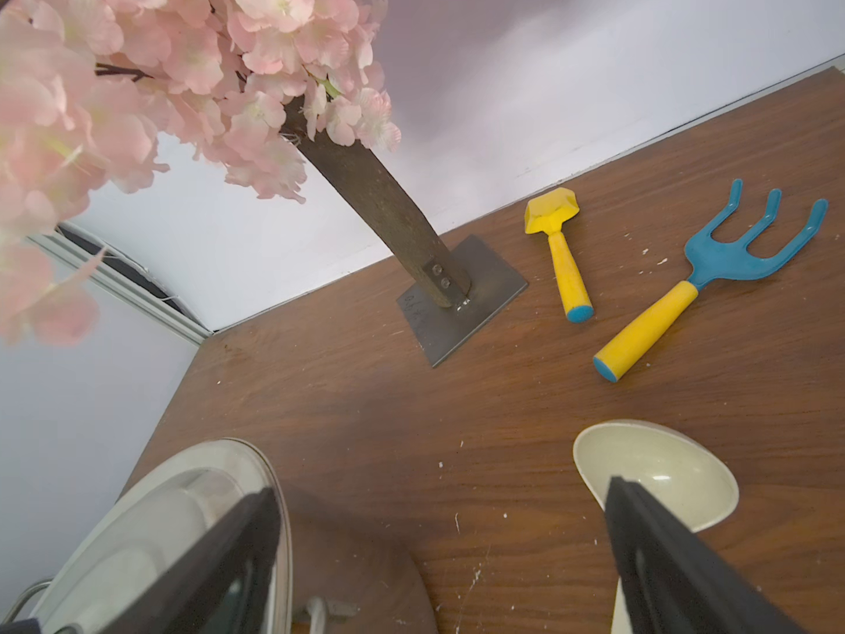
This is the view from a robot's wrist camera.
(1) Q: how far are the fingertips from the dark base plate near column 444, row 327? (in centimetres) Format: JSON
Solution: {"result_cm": 37.8}
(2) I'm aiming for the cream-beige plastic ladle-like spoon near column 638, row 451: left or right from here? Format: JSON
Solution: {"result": "right"}
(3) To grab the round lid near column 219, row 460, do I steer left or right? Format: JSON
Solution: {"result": "left"}
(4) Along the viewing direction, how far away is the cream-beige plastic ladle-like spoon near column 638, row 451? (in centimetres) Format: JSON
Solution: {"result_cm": 24.7}
